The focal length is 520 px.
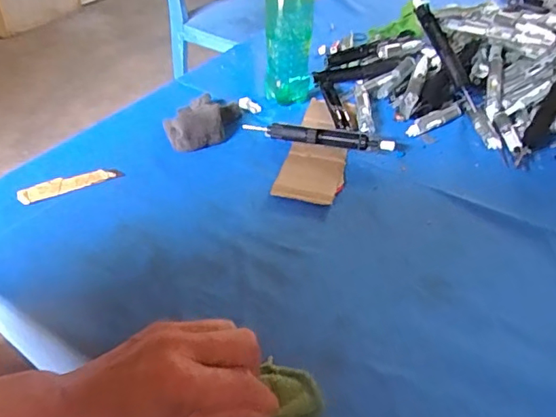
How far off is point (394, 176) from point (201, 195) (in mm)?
219

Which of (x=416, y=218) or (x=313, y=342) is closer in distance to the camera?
(x=313, y=342)

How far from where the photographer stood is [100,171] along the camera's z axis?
0.575 m

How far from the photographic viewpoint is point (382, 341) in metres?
0.419

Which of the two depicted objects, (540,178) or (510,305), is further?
(540,178)

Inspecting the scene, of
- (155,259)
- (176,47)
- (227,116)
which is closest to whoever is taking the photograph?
(155,259)

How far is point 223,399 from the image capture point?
304 millimetres

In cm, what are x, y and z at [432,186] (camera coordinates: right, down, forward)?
(17.2, -2.5, 57.7)

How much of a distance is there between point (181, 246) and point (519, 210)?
13.89 inches

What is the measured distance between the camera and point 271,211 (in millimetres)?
535

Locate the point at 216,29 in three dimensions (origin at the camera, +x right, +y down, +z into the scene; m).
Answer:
(-0.177, -0.511, 1.478)

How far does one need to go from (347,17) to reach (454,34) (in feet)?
0.884

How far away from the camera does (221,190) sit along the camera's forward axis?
0.558m

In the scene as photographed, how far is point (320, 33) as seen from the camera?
891 millimetres

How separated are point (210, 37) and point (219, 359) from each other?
1266 millimetres

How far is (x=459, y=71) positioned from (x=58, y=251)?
1.759 feet

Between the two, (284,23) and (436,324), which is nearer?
(436,324)

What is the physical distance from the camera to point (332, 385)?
0.388 meters

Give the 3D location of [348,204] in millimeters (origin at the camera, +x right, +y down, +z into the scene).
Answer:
(75, -4, 548)

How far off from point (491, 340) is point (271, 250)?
0.205 meters

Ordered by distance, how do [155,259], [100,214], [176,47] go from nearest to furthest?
[155,259] → [100,214] → [176,47]

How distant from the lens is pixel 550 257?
49.2cm

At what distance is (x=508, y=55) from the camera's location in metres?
0.715
